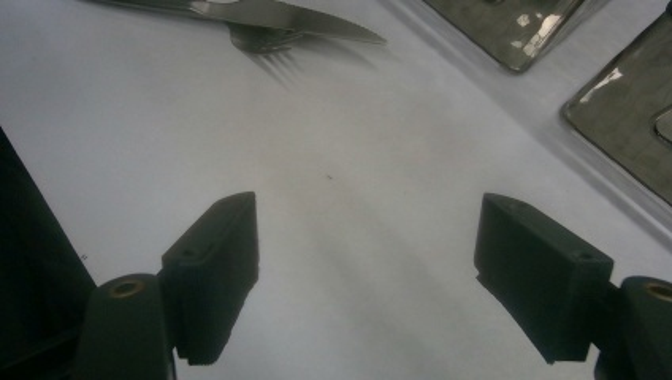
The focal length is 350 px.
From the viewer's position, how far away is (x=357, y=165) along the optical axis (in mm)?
199

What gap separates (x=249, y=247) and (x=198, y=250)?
0.023 meters

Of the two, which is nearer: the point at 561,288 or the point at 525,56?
the point at 561,288

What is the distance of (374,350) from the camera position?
0.545 ft

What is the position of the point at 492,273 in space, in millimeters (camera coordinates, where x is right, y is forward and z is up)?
(42, 92, -22)

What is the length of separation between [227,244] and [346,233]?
0.114 metres

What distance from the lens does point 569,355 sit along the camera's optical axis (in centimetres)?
7.1

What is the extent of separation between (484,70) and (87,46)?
25.8cm

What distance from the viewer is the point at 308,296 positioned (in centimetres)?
17.4

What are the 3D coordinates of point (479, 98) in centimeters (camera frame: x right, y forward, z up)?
(9.0, 21.6, 5.7)

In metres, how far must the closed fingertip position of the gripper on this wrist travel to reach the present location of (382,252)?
0.076

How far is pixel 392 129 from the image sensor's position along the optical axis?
20.7 centimetres

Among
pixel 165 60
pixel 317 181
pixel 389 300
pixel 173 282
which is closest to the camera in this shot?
pixel 173 282

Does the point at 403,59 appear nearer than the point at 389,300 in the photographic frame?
No

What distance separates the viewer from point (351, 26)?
209mm

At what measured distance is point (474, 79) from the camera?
22.1 centimetres

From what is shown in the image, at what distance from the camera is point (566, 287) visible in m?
0.067

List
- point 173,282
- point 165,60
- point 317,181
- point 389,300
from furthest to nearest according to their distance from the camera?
point 165,60 → point 317,181 → point 389,300 → point 173,282

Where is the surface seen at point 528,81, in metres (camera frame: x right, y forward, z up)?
(0.125, 0.221, 0.070)

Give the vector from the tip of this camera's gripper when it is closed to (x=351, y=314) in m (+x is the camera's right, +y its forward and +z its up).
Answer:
(-0.001, 0.059, -0.055)

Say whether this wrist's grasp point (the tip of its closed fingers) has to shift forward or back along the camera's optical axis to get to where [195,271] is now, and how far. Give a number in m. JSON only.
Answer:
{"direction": "back", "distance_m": 0.048}

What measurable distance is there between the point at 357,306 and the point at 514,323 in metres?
0.079

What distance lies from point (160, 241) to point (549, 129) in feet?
0.767

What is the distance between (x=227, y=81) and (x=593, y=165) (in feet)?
0.745

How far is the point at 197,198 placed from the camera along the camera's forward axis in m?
0.189

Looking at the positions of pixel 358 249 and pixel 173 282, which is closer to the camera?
pixel 173 282

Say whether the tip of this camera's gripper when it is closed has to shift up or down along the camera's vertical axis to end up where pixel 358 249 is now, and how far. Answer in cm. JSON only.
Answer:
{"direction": "down", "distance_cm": 2.5}
